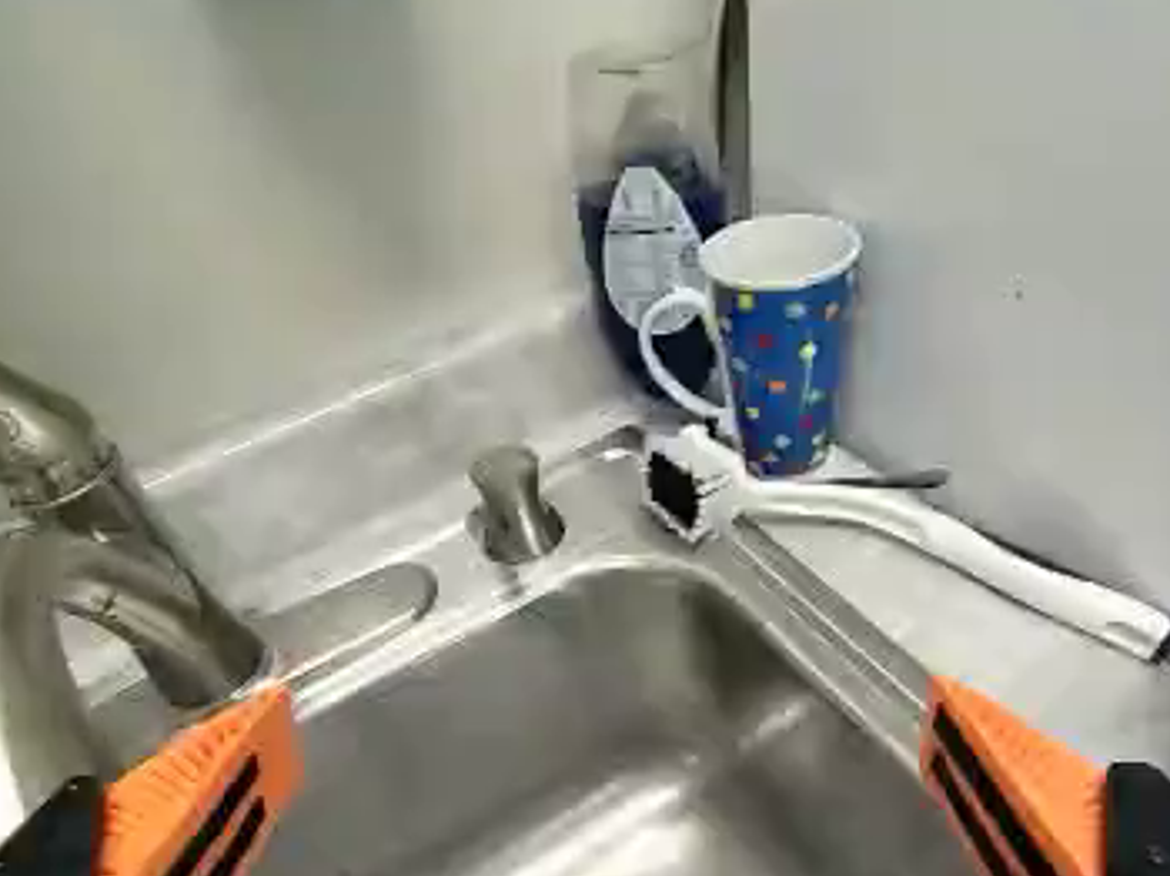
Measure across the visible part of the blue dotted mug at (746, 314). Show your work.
Physical size ≈ 12.4 cm
Edge pixels: (730, 424), (762, 216)
Size in the image = √((762 - 730)² + (424 - 216)²) = 210 px
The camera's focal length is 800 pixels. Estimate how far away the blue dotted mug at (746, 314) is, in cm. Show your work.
Depth = focal length × physical size / size in the image = 800 × 12.4 / 210 = 47.2 cm
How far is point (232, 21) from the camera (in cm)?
38.4
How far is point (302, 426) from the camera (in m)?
0.493
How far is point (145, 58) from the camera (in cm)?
37.4
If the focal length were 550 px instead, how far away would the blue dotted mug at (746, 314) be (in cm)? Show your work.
Depth = focal length × physical size / size in the image = 550 × 12.4 / 210 = 32.5 cm
